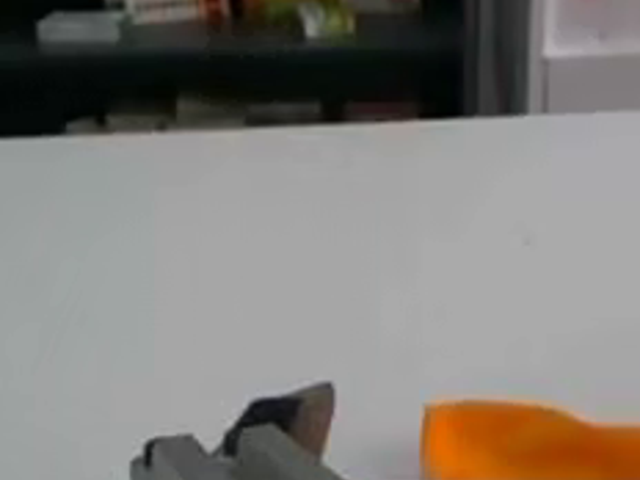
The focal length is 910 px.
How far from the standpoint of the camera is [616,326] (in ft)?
1.06

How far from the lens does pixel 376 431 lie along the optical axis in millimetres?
296

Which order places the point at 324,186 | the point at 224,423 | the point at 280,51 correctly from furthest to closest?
1. the point at 280,51
2. the point at 324,186
3. the point at 224,423

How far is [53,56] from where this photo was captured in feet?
5.03

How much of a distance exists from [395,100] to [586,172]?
137.8 centimetres

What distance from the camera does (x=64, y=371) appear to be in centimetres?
33.7

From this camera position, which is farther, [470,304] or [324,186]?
[324,186]

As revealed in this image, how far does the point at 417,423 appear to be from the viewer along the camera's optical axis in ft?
0.97

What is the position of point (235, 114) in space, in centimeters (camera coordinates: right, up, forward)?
(-15.4, 24.0, 176.7)

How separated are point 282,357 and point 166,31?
134.2 cm

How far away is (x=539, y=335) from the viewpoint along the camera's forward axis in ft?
1.07

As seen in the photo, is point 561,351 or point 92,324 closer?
point 561,351

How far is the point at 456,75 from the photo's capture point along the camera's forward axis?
1685 mm

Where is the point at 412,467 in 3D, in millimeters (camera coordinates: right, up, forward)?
(29, -69, 280)

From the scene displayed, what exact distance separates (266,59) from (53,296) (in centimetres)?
117.5

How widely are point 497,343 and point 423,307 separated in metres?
0.04

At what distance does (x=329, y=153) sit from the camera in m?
0.46

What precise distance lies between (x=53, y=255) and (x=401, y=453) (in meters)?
0.19

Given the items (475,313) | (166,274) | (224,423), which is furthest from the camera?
(166,274)

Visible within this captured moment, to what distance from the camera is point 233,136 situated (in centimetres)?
48.0

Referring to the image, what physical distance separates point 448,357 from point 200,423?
0.09 meters

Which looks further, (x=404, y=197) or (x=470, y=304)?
(x=404, y=197)

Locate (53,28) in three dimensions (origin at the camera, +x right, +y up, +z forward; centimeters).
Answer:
(-43.3, 35.1, 157.2)
